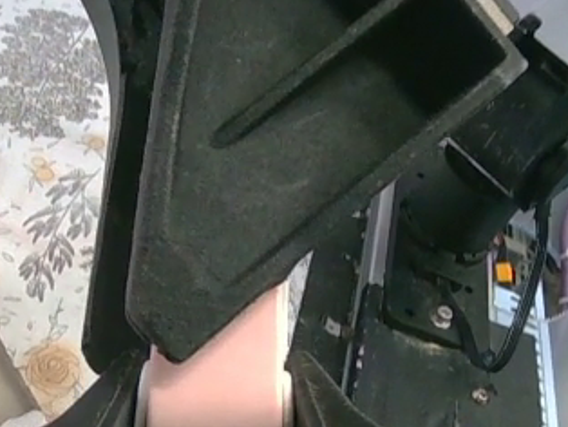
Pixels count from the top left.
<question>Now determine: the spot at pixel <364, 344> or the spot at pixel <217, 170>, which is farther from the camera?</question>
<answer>The spot at pixel <364, 344>, by depth.</answer>
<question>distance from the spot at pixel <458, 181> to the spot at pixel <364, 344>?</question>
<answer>Looks like 12.1 centimetres.</answer>
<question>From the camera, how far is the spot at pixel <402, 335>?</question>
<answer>The camera is 43.2 centimetres from the spot at pixel <402, 335>.</answer>
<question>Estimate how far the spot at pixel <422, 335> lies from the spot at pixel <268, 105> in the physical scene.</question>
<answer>Straight line: 33.5 centimetres.</answer>
